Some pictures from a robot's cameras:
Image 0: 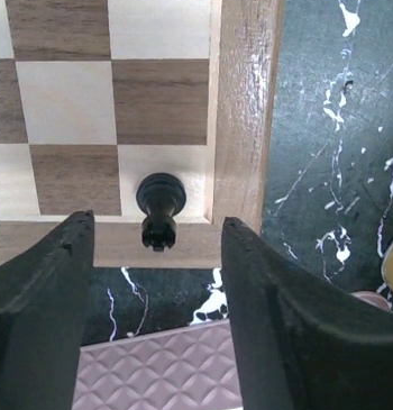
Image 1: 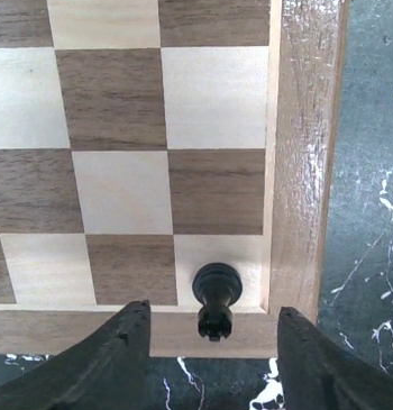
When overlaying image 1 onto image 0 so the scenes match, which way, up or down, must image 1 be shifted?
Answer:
up
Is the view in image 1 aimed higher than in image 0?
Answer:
yes
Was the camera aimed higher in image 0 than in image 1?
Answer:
no
